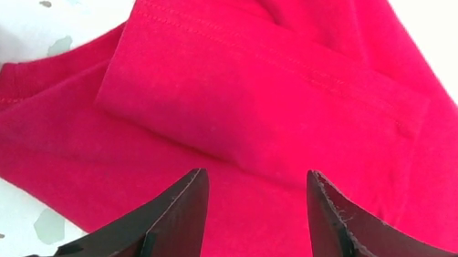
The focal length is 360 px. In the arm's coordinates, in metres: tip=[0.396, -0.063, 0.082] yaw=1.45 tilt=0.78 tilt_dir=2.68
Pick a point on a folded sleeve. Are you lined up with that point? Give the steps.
Folded sleeve: at (253, 93)
Where the gripper would land, going straight down: (228, 152)
Offset right in the picture ≈ 0.013 m
Offset up in the picture ≈ 0.033 m
Picture right, in the arm's axes = (cos(yaw), sin(yaw)) = (cos(1.45), sin(1.45)) = (0.121, 0.993)
Picture up, in the arm's axes = (-sin(yaw), cos(yaw)) = (-0.993, 0.121)
Move = offset right · picture right + offset up · picture up = 0.013 · (0.121, 0.993) + 0.033 · (-0.993, 0.121) = (-0.031, 0.017) m
Target = tip + move = (0.396, -0.063) + (-0.031, 0.017) = (0.365, -0.046) m
Length of the move = √((-0.031)² + 0.017²) = 0.035 m
Lined up (within 0.02 m)? 0.035 ≥ 0.02, so no
